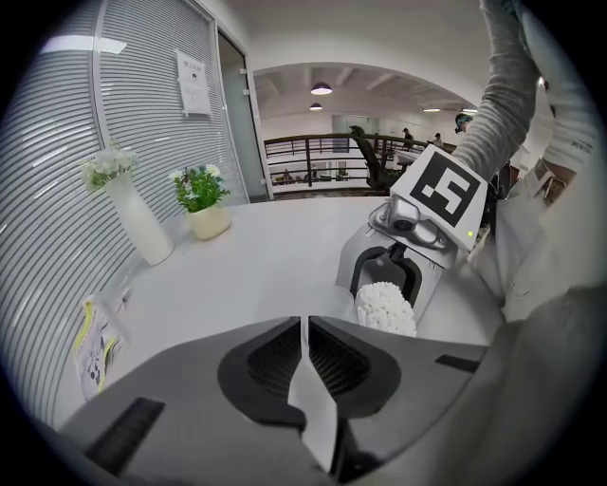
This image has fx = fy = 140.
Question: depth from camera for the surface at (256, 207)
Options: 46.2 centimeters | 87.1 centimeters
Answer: 46.2 centimeters

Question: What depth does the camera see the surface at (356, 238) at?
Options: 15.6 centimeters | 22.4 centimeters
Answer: 15.6 centimeters

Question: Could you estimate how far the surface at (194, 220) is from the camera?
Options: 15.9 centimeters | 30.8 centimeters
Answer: 30.8 centimeters

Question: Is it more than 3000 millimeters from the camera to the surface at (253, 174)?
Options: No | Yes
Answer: No

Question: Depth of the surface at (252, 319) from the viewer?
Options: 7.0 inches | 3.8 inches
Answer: 7.0 inches

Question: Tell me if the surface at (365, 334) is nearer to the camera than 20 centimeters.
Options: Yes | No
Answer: Yes

